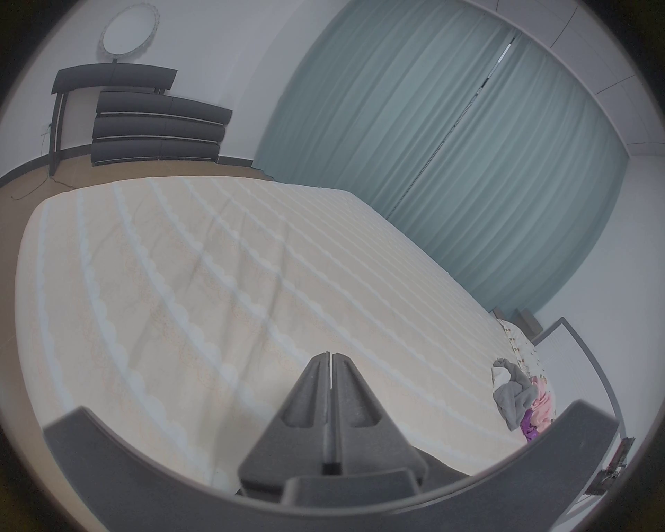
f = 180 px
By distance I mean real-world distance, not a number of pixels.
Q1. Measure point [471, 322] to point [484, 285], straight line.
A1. ~37.4 inches

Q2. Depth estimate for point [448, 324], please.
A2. ~19.3 inches

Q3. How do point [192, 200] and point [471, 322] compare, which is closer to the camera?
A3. point [192, 200]

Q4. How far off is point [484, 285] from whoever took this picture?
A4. ~49.3 inches

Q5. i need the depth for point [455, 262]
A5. ~51.5 inches

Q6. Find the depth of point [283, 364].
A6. ~7.3 inches

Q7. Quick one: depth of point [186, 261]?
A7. ~8.1 inches

